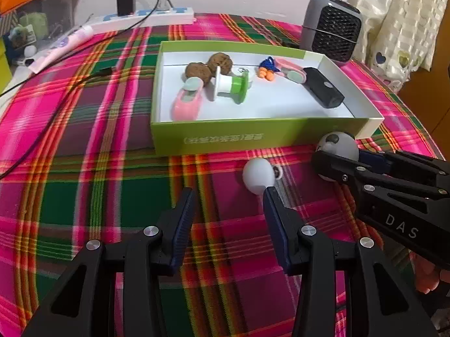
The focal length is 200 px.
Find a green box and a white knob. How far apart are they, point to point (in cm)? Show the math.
Green box: at (261, 135), depth ≈ 15.3 cm
White knob: at (259, 180), depth ≈ 12.9 cm
Difference in the image plane ≈ 3.1 cm
Depth difference = 15.3 - 12.9 = 2.4 cm
Total distance = sqrt(difference in the image plane^2 + depth difference^2) = sqrt(3.1^2 + 2.4^2) = 3.9 cm
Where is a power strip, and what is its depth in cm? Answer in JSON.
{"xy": [150, 15], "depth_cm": 33.3}
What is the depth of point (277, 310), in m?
0.087
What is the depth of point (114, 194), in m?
0.122
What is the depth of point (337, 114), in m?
0.224
